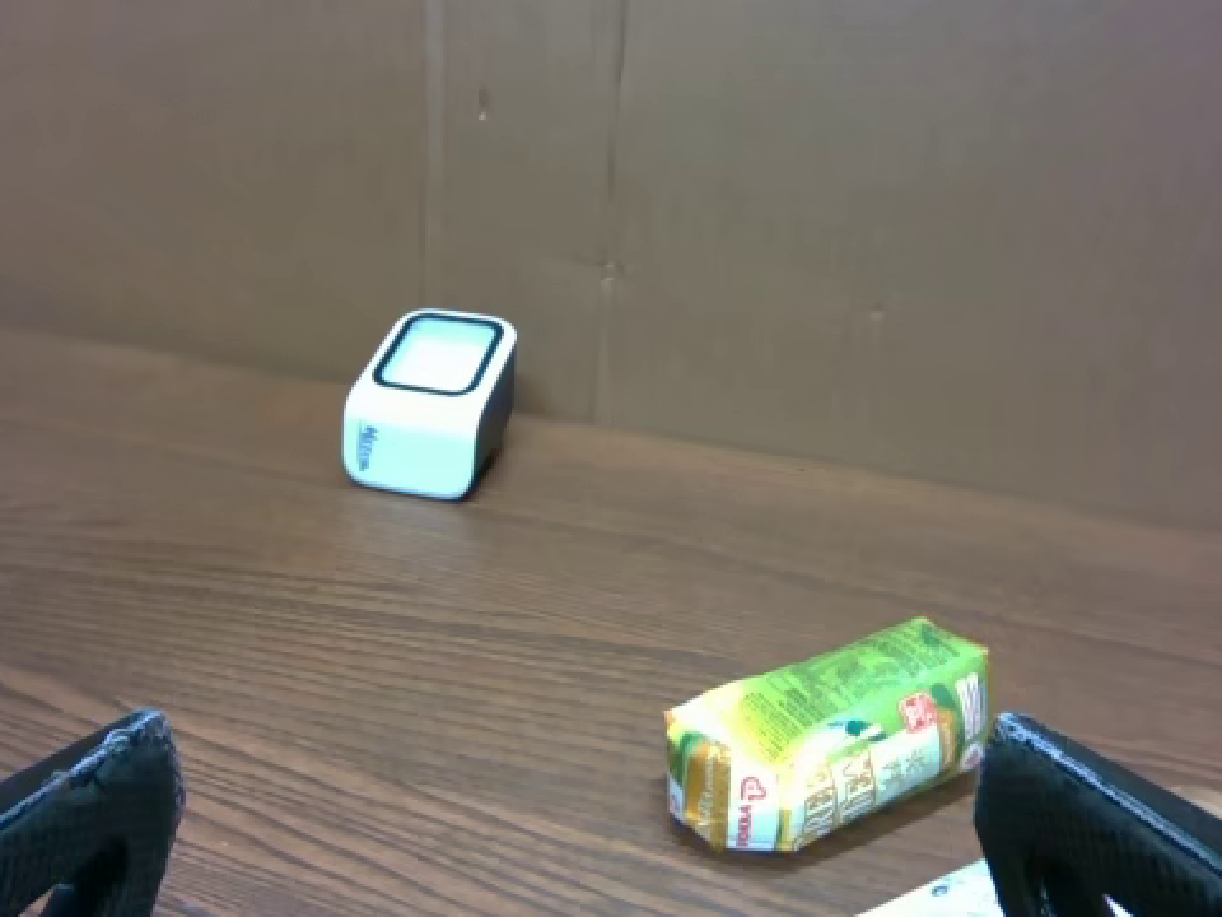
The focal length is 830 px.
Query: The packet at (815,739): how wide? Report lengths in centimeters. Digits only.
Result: 5.9
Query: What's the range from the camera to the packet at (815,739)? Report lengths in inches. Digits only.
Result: 11.6
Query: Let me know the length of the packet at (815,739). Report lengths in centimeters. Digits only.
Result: 13.1
